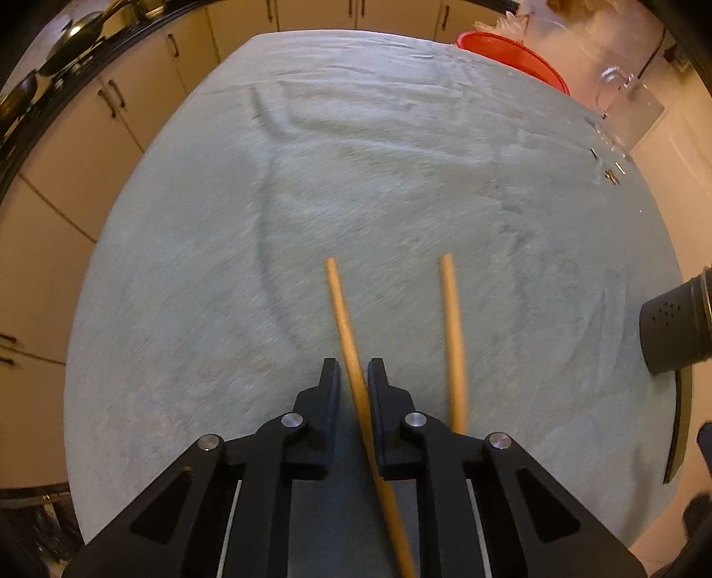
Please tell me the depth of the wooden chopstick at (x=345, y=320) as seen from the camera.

13.4 centimetres

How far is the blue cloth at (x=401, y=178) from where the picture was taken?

16.7 centimetres

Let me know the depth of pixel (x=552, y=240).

16.1 centimetres

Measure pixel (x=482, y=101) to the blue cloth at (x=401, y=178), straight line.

18.1 centimetres

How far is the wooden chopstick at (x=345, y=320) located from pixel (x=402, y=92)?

22.6 centimetres

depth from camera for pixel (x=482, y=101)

21.7 centimetres

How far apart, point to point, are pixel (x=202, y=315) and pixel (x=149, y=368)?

4.7 centimetres

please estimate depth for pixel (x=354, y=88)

20.4 centimetres

